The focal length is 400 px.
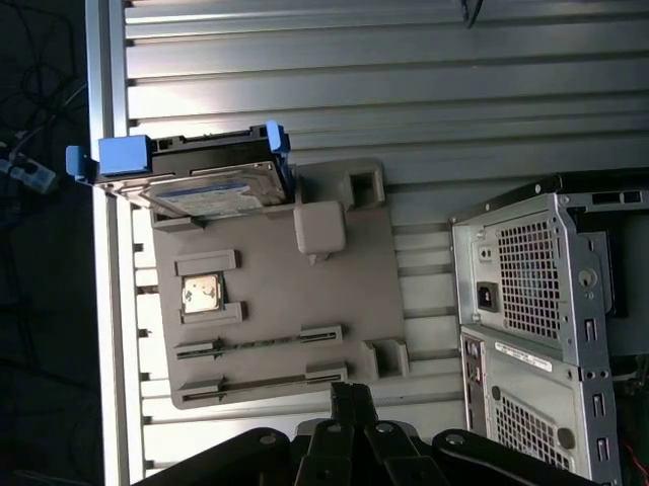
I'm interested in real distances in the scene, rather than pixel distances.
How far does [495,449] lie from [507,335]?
0.719 feet

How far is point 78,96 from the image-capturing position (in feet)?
3.87

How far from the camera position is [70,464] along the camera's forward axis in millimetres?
1128

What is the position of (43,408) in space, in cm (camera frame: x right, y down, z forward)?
(-80.0, 45.6, 112.8)

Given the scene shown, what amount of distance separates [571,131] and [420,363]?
0.27m

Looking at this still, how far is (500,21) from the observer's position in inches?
15.32

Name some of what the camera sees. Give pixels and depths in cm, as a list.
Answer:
- ribbed metal table (355, 61): 38.4 cm
- computer case (537, 305): 26.0 cm
- grey moulded holder (275, 305): 36.2 cm
- square processor chip (201, 294): 35.2 cm
- disk (208, 193): 26.7 cm

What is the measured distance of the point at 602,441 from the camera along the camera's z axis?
0.20 meters

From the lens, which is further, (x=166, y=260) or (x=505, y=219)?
(x=166, y=260)

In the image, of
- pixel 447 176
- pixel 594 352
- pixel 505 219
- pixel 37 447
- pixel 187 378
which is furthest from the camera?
pixel 37 447

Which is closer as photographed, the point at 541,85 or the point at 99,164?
the point at 99,164

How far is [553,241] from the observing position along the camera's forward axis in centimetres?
21.6

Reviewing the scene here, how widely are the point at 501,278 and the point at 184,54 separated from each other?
0.35m

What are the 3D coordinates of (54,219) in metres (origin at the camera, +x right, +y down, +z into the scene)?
(-0.785, -0.085, 1.154)

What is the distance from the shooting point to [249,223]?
1.196 ft

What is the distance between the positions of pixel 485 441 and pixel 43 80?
4.891 feet

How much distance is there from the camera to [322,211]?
230 millimetres

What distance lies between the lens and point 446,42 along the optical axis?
38.7 centimetres
